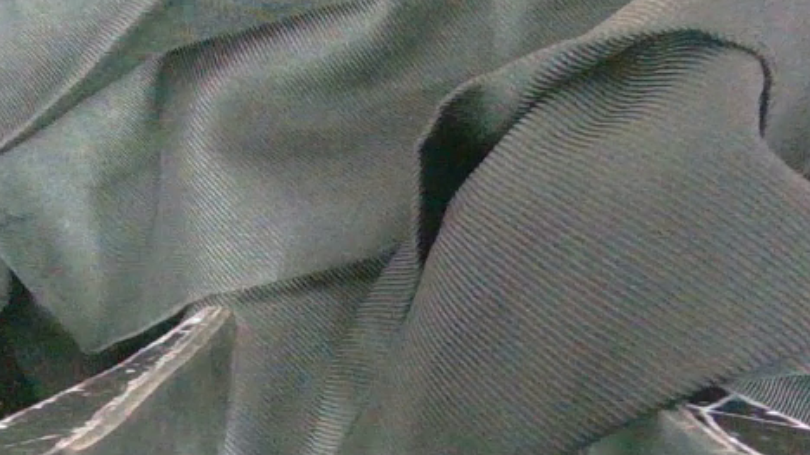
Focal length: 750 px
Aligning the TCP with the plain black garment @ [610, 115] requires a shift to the right.
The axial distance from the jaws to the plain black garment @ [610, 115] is 1.3 cm.
